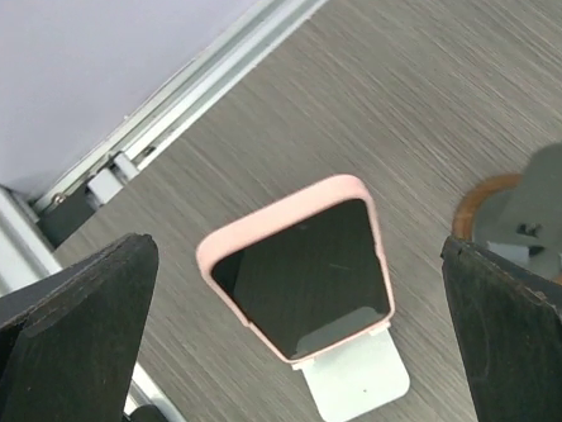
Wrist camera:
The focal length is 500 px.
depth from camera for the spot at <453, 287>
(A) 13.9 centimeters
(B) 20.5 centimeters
A
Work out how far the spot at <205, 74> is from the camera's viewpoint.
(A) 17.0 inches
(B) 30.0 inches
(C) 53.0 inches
A
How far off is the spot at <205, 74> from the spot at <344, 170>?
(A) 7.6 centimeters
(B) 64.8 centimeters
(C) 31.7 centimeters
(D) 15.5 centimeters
D
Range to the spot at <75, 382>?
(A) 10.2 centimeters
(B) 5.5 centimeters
A
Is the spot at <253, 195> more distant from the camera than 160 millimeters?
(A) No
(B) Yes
B
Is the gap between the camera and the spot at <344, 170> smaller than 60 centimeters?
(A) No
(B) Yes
B
